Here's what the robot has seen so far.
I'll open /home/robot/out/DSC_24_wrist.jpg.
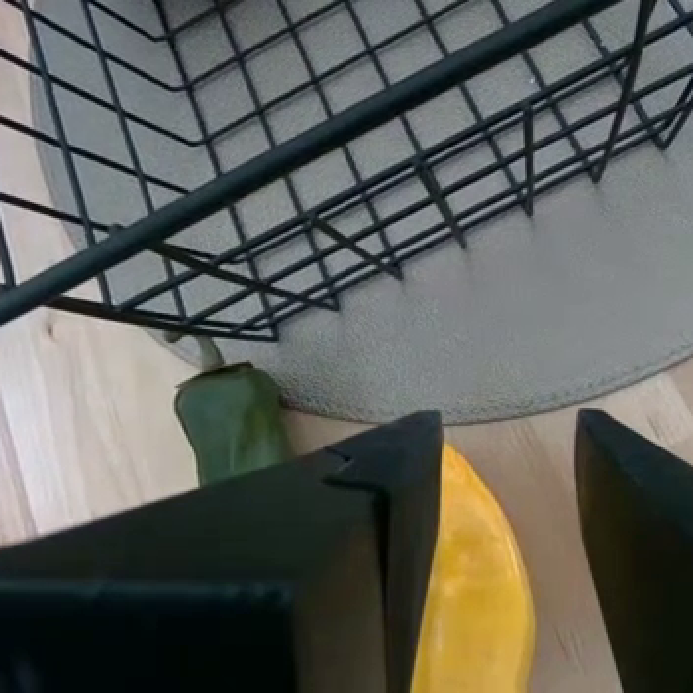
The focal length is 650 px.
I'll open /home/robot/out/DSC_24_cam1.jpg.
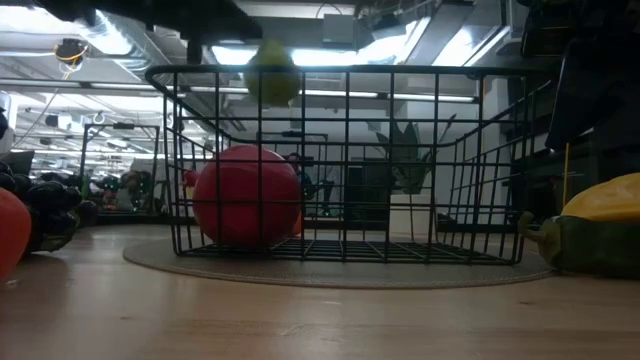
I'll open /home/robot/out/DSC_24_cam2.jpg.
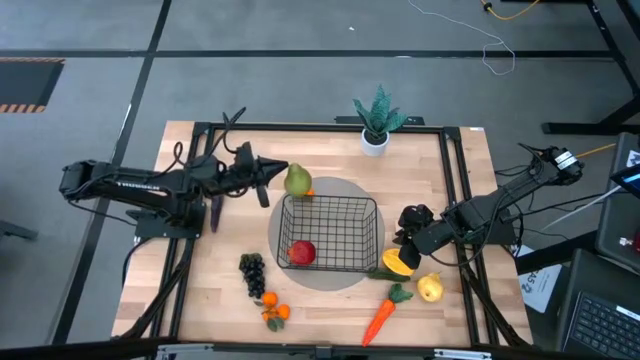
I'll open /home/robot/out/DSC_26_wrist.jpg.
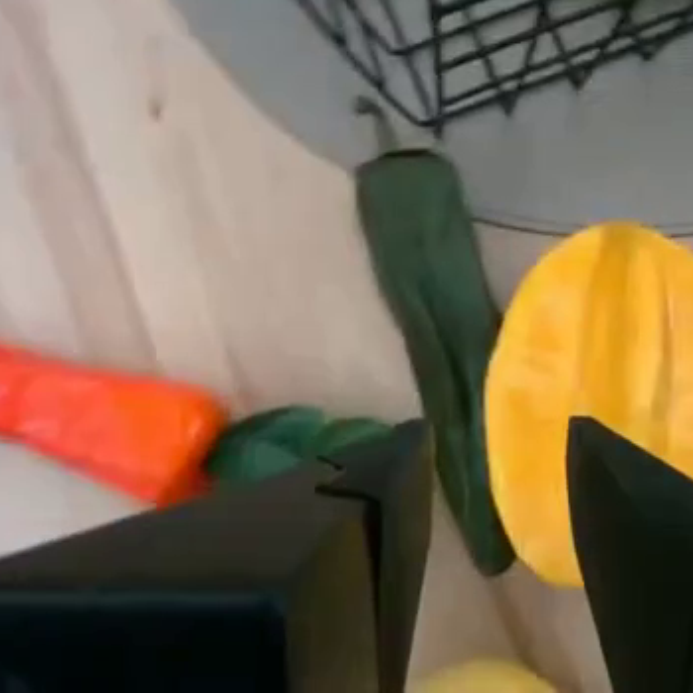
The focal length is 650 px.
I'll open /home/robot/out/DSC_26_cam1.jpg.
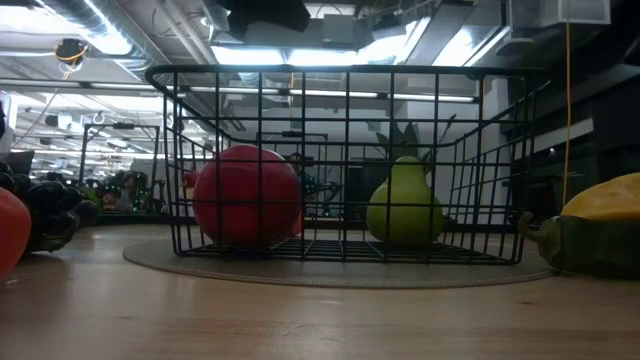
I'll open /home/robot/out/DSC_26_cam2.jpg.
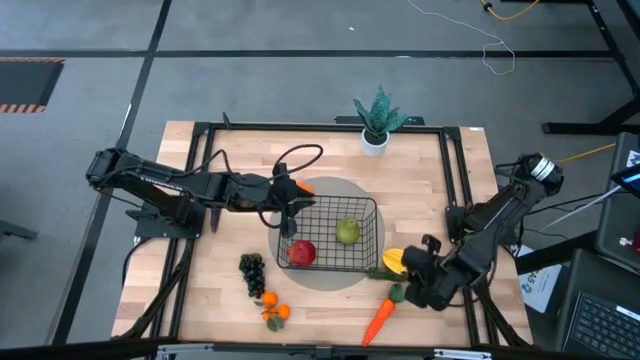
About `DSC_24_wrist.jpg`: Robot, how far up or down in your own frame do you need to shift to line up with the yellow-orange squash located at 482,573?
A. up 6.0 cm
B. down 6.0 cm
B. down 6.0 cm
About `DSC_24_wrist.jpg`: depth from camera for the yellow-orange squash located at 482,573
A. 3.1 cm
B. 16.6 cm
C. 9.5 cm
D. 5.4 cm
B. 16.6 cm
